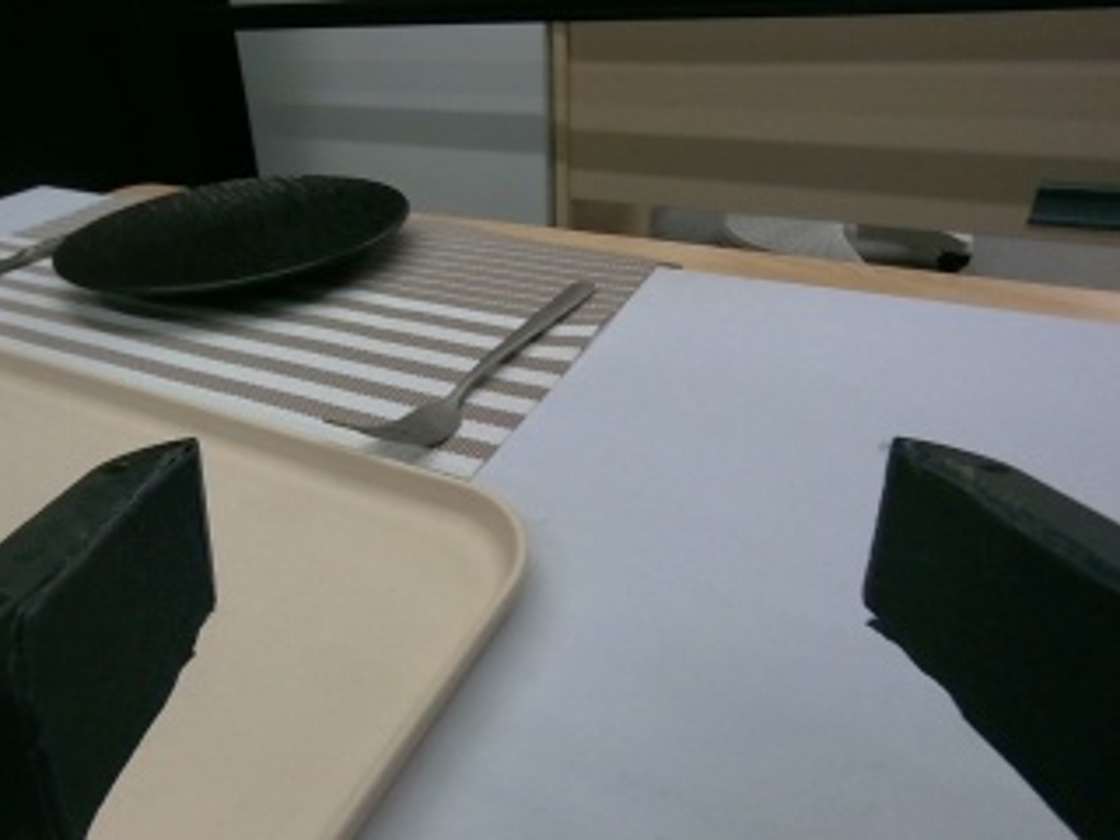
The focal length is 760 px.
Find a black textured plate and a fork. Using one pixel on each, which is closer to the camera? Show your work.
Black textured plate: pixel (229, 236), depth ≈ 47.7 cm
Fork: pixel (425, 428), depth ≈ 28.8 cm
Compare the depths: 28.8 < 47.7
Closer: fork
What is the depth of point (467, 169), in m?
1.552
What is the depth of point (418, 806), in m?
0.163
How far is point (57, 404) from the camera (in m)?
0.320
